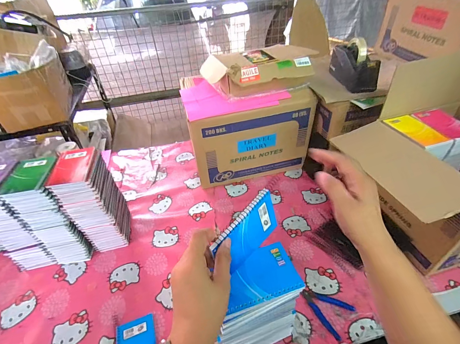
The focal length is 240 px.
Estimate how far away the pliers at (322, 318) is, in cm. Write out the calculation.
Opposite edges: (304, 289), (353, 311)
Physical size across the line of sight ≈ 12.5 cm
Apparent size = √((353 - 304)² + (311 - 289)²) = 54 px
Depth = focal length · physical size / apparent size = 240 · 12.5 / 54 = 55.6 cm
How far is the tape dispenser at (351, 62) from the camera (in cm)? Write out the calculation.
Opposite edges: (354, 38), (354, 93)
Physical size across the line of sight ≈ 17.7 cm
Apparent size = 93 - 38 = 55 px
Depth = focal length · physical size / apparent size = 240 · 17.7 / 55 = 77.2 cm
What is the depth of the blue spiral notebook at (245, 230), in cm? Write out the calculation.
Opposite edges: (269, 192), (208, 259)
Physical size across the line of sight ≈ 13.7 cm
Apparent size = √((269 - 208)² + (259 - 192)²) = 91 px
Depth = focal length · physical size / apparent size = 240 · 13.7 / 91 = 36.1 cm
